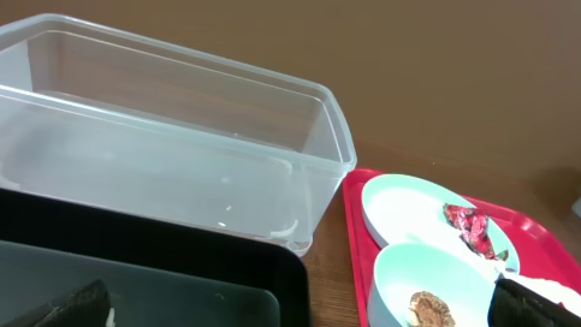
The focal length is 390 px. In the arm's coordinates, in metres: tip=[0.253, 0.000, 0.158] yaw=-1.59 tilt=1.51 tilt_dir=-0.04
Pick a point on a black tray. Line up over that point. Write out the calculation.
Black tray: at (159, 292)
Spot straight below the gripper: below the image
Gap right in the image ≈ -0.056 m
Gap up in the image ≈ 0.131 m
Image right, in the arm's axes = (cos(yaw), sin(yaw)) = (cos(-1.59), sin(-1.59)) = (-0.019, -1.000)
Image up, in the arm's axes = (-sin(yaw), cos(yaw)) = (1.000, -0.019)
Move = gap right × image right + gap up × image up = -0.056 × (-0.019, -1.000) + 0.131 × (1.000, -0.019) = (0.132, 0.054) m
New position = tip + move = (0.253, 0.000) + (0.132, 0.054) = (0.385, 0.054) m
Length of the move = √(0.132² + 0.054²) = 0.143 m
Lined up before moving (within 0.02 m)? 0.143 ≥ 0.02, so no
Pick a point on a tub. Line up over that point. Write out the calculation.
Tub: at (147, 136)
Spot straight below the gripper: below the image
Gap right in the image ≈ -0.094 m
Gap up in the image ≈ 0.188 m
Image right, in the arm's axes = (cos(yaw), sin(yaw)) = (cos(-1.59), sin(-1.59)) = (-0.019, -1.000)
Image up, in the arm's axes = (-sin(yaw), cos(yaw)) = (1.000, -0.019)
Move = gap right × image right + gap up × image up = -0.094 × (-0.019, -1.000) + 0.188 × (1.000, -0.019) = (0.190, 0.090) m
New position = tip + move = (0.253, 0.000) + (0.190, 0.090) = (0.443, 0.090) m
Length of the move = √(0.190² + 0.090²) = 0.210 m
Lined up before moving (within 0.02 m)? 0.210 ≥ 0.02, so no
